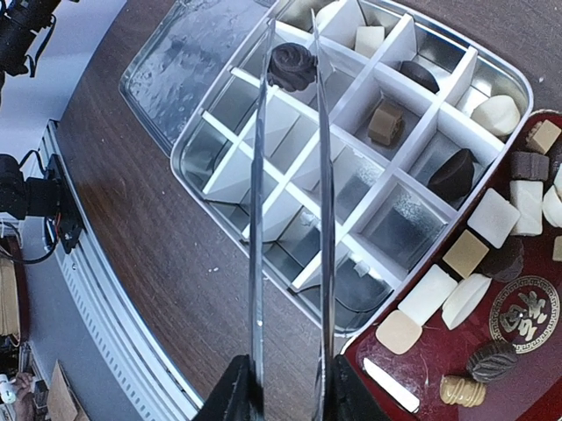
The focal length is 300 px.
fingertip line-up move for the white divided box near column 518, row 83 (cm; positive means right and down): [+12.6, -10.2]
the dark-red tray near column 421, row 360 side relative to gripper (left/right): right
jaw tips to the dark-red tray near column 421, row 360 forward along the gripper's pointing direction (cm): 5.5
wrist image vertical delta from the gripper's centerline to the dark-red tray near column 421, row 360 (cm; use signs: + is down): +7.9
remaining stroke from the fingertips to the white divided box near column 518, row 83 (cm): 7.4
